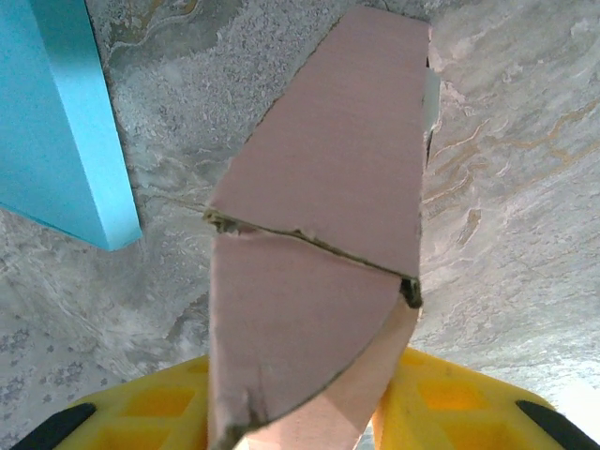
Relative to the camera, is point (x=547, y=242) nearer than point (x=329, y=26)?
no
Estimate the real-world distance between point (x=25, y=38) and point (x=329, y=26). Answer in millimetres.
152 millimetres
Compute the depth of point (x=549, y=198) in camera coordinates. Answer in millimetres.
163 millimetres
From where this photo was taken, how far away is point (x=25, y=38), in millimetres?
181 millimetres
